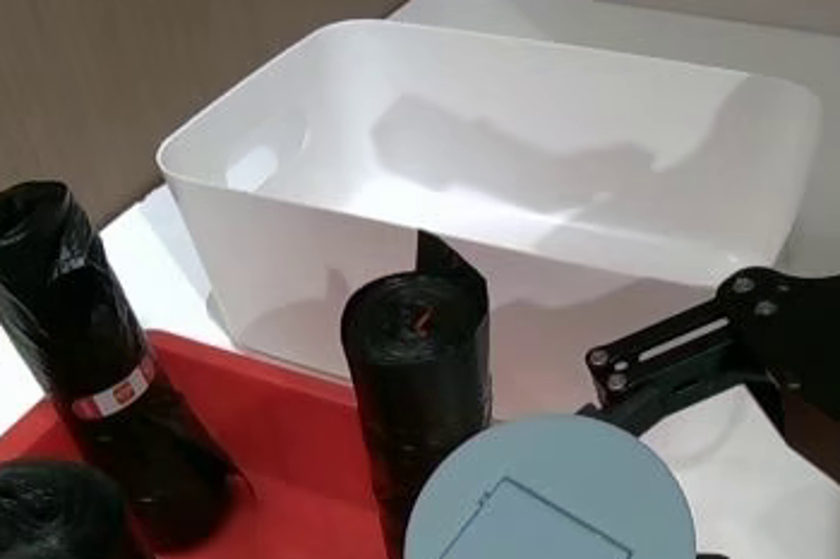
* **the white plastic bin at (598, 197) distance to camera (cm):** 58.6
